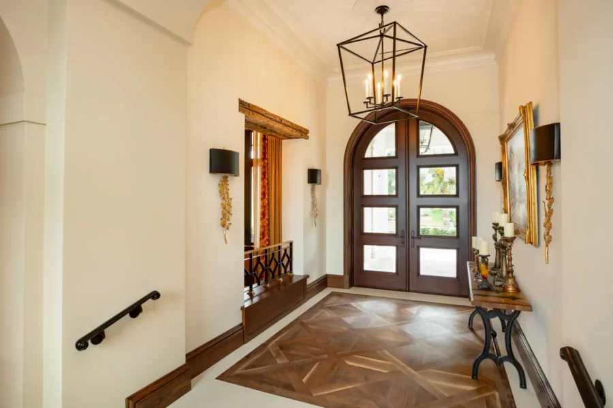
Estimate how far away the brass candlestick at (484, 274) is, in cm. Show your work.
Opposite edges: (485, 255), (485, 289)
Physical size ≈ 31.5 cm
Apparent size = 289 - 255 = 34 px
Focal length ≈ 340 px
Depth = focal length * physical size / apparent size = 340 * 31.5 / 34 = 315.0 cm
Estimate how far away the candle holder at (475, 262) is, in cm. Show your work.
Opposite edges: (474, 248), (477, 280)
Physical size ≈ 33.7 cm
Apparent size = sqrt((477 - 474)^2 + (280 - 248)^2) = 32 px
Depth = focal length * physical size / apparent size = 340 * 33.7 / 32 = 358.1 cm
